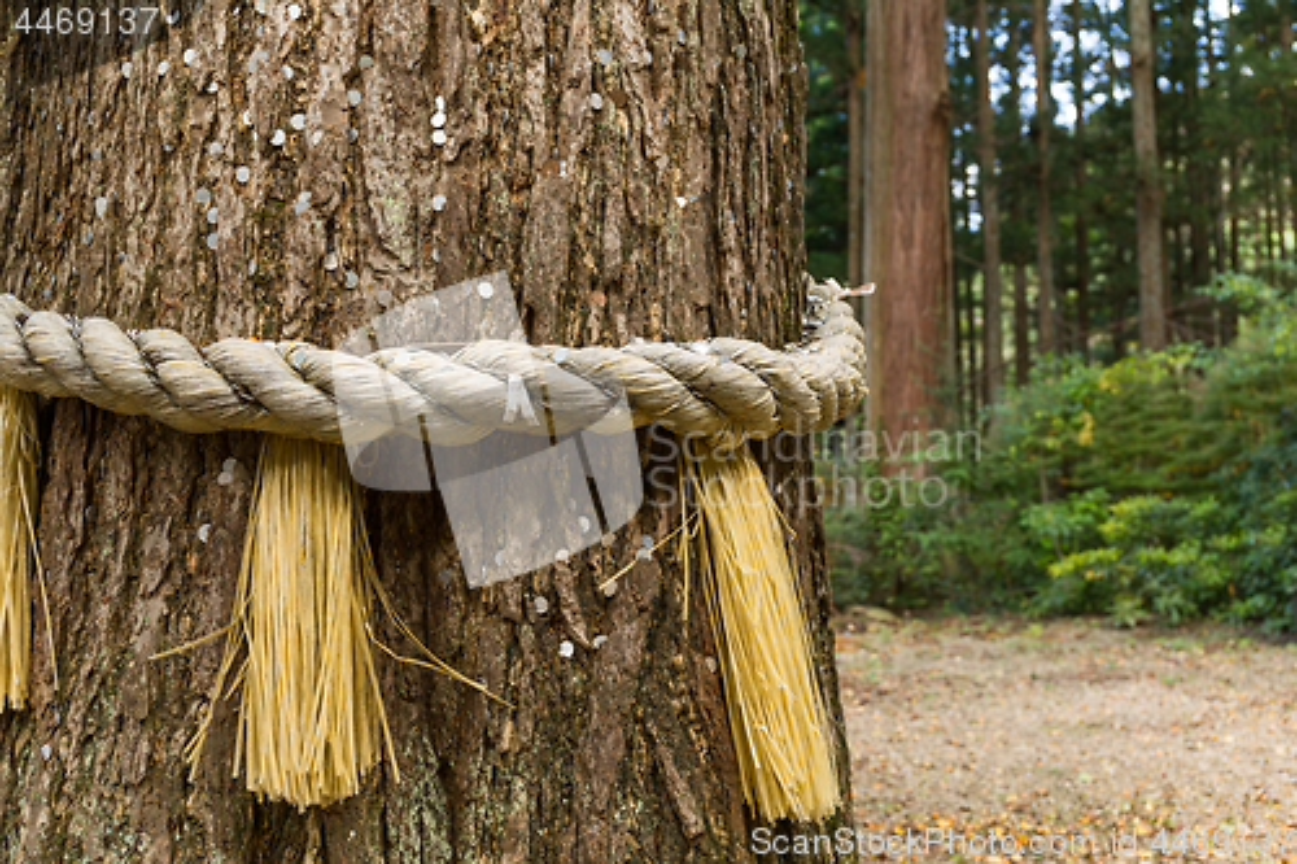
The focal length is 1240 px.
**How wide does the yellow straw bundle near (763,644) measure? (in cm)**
9.3

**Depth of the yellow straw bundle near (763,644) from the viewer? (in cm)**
127.6

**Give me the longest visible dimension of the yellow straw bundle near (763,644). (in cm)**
39.0

